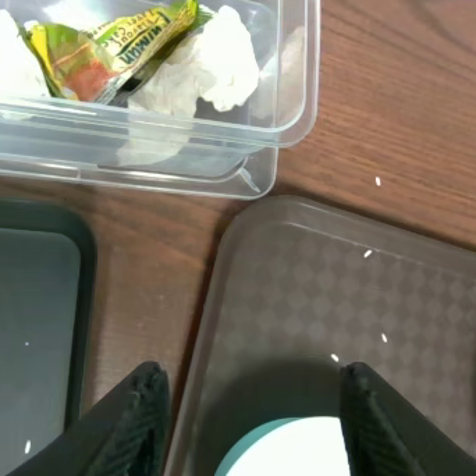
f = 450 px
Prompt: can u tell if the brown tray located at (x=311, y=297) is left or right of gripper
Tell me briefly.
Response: Easy: right.

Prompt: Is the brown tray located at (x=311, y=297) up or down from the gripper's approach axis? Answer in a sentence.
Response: Move the gripper down.

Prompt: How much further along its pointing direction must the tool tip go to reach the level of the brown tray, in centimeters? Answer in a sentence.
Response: I'd say 17.6 cm.

